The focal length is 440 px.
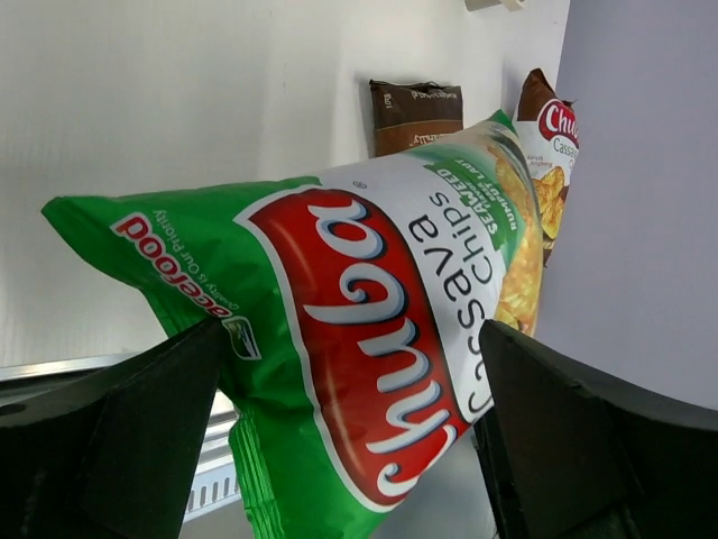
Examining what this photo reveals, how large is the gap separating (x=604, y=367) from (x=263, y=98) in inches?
29.41

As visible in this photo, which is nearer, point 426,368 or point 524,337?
point 524,337

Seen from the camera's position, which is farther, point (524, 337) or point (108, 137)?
point (108, 137)

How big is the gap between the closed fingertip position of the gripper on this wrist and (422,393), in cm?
3.3

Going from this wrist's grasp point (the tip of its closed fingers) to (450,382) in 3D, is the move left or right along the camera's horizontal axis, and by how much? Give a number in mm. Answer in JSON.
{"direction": "right", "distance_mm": 35}

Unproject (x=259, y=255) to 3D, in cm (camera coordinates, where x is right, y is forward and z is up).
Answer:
(-2.9, 12.5, 0.5)

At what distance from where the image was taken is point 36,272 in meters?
0.26

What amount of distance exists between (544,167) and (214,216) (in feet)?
1.90

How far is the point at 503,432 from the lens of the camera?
0.419 ft

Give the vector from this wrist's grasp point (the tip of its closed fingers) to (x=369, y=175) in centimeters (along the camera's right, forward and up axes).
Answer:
(0.5, 1.9, 5.7)

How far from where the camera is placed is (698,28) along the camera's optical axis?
0.69 meters

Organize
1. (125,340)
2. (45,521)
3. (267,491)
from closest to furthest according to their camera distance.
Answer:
(45,521) < (267,491) < (125,340)

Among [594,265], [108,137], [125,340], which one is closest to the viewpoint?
[108,137]

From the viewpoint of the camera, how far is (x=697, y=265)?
2.266ft

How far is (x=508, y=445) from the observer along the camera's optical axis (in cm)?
12.3

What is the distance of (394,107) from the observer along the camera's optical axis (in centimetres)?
41.2

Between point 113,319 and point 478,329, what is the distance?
244mm

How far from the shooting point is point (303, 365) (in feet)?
0.43

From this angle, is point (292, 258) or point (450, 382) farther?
point (450, 382)

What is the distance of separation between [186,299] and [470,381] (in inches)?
4.24

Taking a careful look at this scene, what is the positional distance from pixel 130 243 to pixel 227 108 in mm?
239

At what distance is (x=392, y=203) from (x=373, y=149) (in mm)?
305

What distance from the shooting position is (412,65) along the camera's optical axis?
469 mm

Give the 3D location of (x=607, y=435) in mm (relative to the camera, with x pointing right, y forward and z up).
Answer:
(43, 75, -28)

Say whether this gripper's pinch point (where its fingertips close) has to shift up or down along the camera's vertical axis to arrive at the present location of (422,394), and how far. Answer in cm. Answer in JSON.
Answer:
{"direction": "down", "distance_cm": 2.3}

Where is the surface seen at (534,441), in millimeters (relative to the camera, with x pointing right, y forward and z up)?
(42, 106, -41)

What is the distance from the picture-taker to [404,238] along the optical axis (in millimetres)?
154
